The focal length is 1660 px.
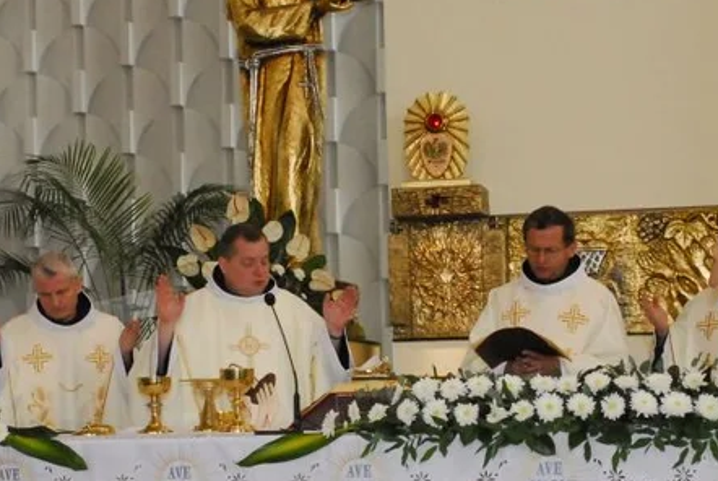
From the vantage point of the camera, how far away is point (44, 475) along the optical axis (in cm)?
518

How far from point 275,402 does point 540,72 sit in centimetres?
397

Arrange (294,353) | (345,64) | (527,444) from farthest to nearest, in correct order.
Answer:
(345,64) > (294,353) > (527,444)

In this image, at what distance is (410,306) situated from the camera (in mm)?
9581

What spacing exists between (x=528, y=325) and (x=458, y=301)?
282cm

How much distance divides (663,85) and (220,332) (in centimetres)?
401

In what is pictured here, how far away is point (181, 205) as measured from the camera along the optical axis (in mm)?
11308

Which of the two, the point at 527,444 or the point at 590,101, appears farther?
the point at 590,101

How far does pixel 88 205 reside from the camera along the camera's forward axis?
468 inches

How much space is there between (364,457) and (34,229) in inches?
322

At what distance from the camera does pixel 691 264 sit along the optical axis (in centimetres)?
932

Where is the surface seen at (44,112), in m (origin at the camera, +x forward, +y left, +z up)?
(12.96, 2.44, 0.99)

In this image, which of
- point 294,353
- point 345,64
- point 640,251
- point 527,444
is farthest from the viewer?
point 345,64

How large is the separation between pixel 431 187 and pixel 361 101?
245 centimetres

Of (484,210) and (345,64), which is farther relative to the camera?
(345,64)

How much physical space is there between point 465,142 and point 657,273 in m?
1.34

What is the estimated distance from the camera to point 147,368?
6.53m

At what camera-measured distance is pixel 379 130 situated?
1175 cm

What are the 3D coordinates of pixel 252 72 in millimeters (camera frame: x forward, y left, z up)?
(8698, 555, 876)

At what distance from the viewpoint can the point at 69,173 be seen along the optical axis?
12.1 metres

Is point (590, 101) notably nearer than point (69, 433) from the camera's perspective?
No

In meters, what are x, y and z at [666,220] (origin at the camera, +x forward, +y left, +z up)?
(9.40, -1.74, 0.11)

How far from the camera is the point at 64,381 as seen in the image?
23.3 ft
